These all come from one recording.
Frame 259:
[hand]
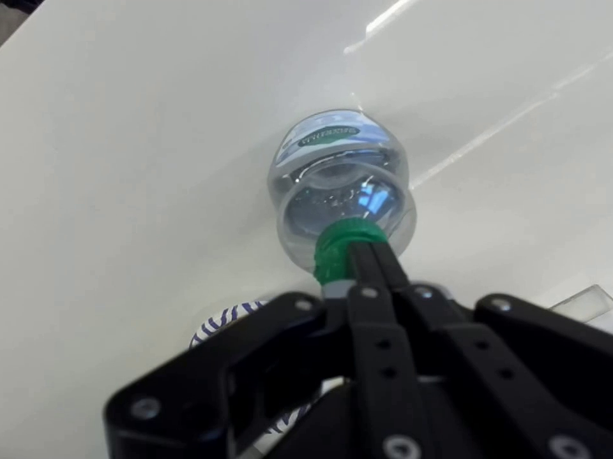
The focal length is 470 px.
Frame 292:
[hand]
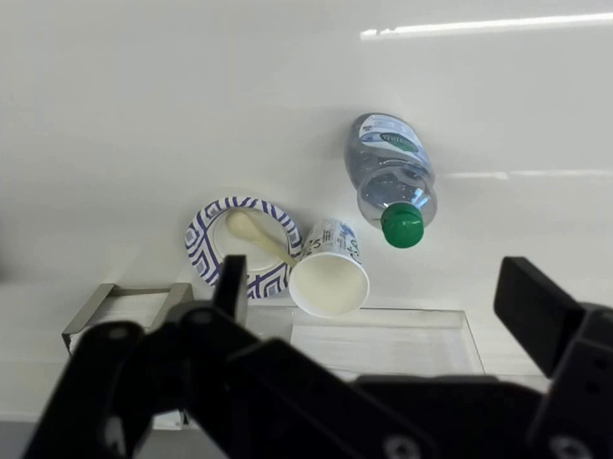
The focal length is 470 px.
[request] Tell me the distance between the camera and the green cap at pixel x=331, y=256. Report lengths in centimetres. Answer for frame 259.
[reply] Roughly 17.1cm.
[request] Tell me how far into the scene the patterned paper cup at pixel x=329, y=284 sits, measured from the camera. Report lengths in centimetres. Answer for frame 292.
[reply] Roughly 51.8cm.
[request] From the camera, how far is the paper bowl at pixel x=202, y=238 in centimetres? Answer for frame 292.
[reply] Roughly 59.5cm.
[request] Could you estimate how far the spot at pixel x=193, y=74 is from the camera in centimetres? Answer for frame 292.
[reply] Roughly 51.8cm.
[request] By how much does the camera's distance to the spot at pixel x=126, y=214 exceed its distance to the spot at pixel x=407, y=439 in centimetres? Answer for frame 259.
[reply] Roughly 33.0cm.
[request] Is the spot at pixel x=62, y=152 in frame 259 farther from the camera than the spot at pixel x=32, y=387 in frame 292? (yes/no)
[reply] No.
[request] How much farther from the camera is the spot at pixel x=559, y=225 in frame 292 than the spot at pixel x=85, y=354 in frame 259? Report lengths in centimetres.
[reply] 12.1cm.
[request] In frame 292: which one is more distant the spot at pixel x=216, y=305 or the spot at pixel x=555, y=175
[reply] The spot at pixel x=555, y=175.
